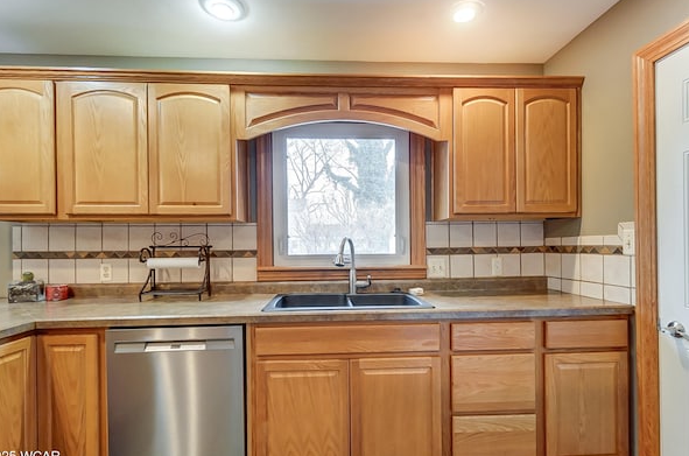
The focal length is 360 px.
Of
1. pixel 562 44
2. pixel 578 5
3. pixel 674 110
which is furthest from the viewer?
pixel 562 44

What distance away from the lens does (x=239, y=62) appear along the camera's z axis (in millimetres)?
2221

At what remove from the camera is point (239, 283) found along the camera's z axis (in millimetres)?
2176

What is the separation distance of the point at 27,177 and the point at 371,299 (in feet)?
6.34

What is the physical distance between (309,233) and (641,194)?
1.68 meters

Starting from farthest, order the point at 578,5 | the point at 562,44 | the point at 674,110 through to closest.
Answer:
1. the point at 562,44
2. the point at 578,5
3. the point at 674,110

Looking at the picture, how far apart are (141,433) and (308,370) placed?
30.8 inches

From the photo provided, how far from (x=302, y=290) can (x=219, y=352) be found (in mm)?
686

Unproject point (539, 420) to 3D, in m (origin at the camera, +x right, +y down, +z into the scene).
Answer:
(0.91, 0.90, 1.66)

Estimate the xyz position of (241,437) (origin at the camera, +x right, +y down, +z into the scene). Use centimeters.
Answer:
(-46, 95, 160)

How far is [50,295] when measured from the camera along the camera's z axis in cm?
204

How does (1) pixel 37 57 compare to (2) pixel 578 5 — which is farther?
(1) pixel 37 57

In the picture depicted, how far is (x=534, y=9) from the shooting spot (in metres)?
1.77

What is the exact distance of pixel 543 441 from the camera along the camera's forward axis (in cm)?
165

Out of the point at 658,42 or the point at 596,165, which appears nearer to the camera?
the point at 658,42

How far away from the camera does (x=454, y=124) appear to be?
1.95m

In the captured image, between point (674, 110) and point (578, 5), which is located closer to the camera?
point (674, 110)

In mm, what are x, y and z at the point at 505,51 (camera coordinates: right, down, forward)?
(972, -1062, 2157)

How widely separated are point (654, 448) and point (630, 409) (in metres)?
0.16

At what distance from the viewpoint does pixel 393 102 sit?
1950mm

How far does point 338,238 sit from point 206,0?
1.40m

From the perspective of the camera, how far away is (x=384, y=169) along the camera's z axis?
89.3 inches

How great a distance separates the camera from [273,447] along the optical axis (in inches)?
63.3
